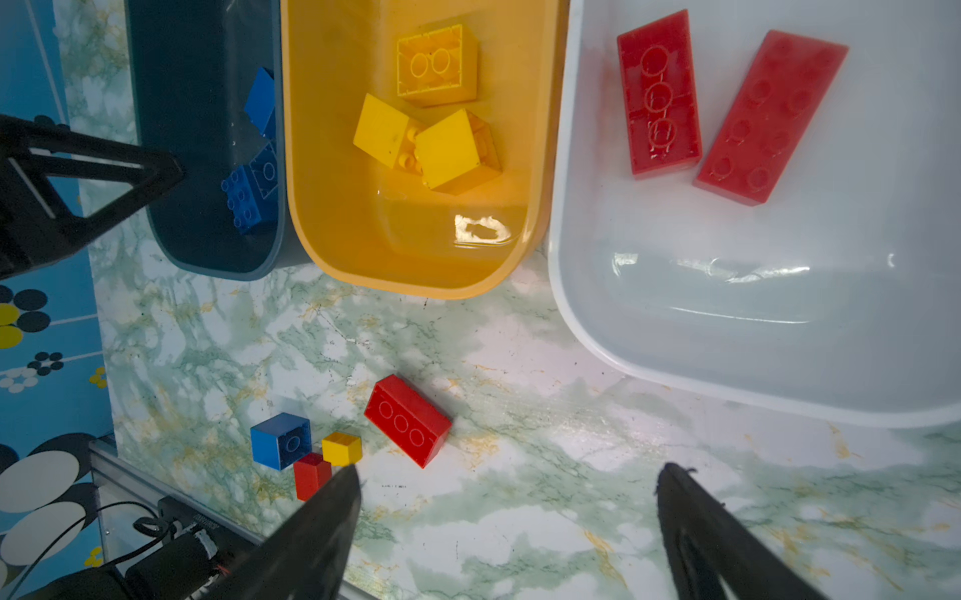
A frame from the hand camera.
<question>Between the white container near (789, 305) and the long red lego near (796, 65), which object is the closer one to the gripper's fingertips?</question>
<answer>The white container</answer>
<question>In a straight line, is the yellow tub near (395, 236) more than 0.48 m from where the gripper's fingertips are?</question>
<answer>No</answer>
